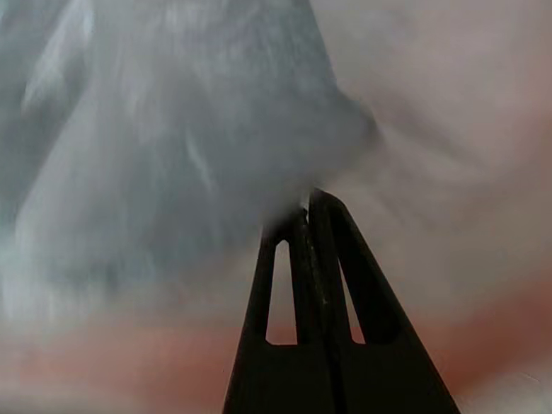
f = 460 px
Estimate depth: point (448, 125). Answer in meters. Answer: 0.332m
Camera distance of point (540, 325) in meters? Answer: 0.365m
I'd like the distance from the camera to point (424, 78). Answer in meters. Answer: 0.325m
How far into the scene is point (461, 232), counting from the camera in meters? Answer: 0.352m
Please tell me the depth of point (523, 321) as seen from the camera. Answer in meters. Answer: 0.365m
